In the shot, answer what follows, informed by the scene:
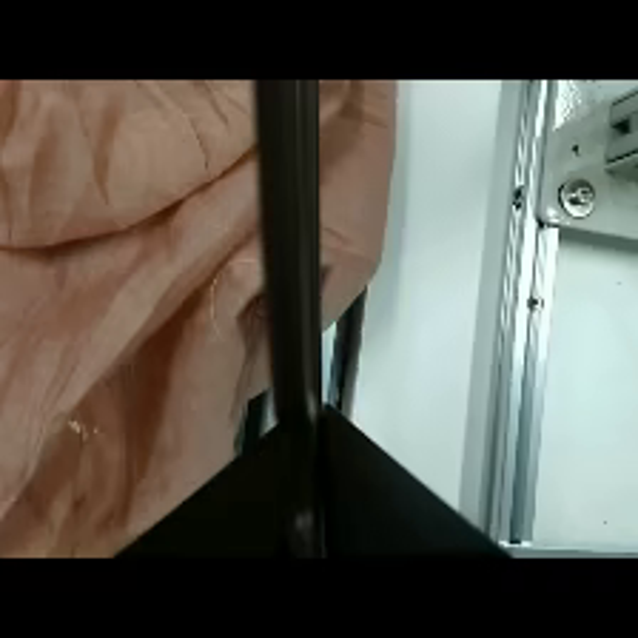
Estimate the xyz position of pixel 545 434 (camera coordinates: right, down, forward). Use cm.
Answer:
(12.5, 5.3, 34.7)

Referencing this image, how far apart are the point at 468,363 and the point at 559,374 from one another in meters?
0.051

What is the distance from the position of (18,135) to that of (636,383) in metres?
0.316

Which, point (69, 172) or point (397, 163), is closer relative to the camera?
point (69, 172)

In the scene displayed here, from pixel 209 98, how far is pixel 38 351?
0.354ft

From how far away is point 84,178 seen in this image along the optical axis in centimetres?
23.2

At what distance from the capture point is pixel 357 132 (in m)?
0.278

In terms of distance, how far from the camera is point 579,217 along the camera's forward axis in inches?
13.40

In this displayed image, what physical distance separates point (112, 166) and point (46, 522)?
0.130 metres

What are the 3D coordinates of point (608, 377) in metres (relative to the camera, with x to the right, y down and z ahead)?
(0.162, 0.025, 0.356)

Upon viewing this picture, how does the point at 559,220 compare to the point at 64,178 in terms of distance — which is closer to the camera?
the point at 64,178

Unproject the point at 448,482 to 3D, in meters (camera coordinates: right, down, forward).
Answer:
(0.074, 0.075, 0.335)

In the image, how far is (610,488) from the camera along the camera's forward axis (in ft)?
1.170

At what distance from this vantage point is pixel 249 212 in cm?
23.8

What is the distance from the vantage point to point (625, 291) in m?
0.359

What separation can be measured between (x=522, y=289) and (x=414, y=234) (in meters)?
0.061

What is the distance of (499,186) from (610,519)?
18.2 centimetres

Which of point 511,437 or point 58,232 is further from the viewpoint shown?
point 511,437

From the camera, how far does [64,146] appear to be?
0.753 feet

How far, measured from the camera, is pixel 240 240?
0.240 meters

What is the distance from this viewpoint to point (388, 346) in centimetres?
32.8
